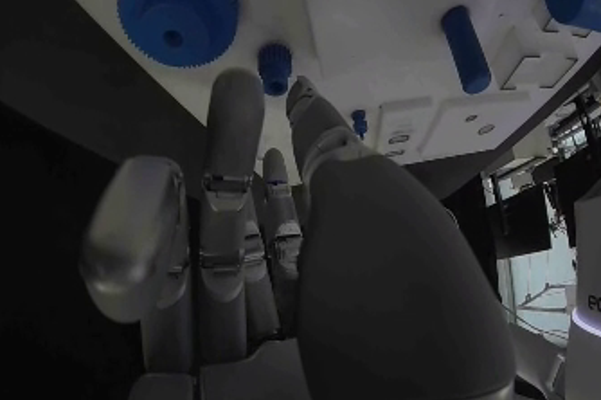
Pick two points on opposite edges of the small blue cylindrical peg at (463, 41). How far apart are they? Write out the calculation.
Real size ≈ 4.0 cm
Opposite edges: (452, 9), (480, 91)
Apparent size = sqrt((480 - 452)^2 + (91 - 9)^2) = 87 px
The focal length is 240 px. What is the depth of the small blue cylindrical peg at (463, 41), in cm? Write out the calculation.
Depth = focal length * real size / apparent size = 240 * 4.0 / 87 = 11.0 cm
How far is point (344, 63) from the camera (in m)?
0.147
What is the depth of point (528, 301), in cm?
211.2
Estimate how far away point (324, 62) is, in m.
0.143
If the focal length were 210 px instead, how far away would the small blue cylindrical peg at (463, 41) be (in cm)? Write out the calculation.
Depth = focal length * real size / apparent size = 210 * 4.0 / 87 = 9.7 cm
